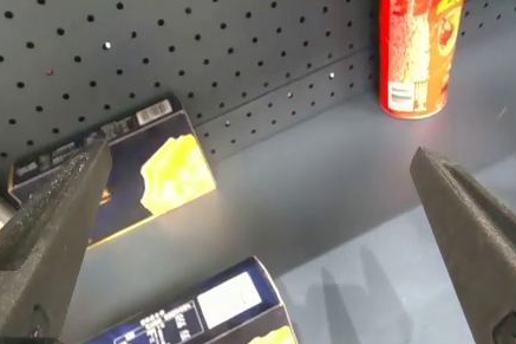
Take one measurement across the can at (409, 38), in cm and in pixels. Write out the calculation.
Actual span ≈ 7.0 cm
Edge pixels: (380, 38), (456, 40)
Span in the image = √((456 − 380)² + (40 − 38)²) = 76 px
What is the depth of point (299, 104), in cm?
43.0
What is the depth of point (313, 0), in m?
0.360
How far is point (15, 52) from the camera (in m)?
0.296
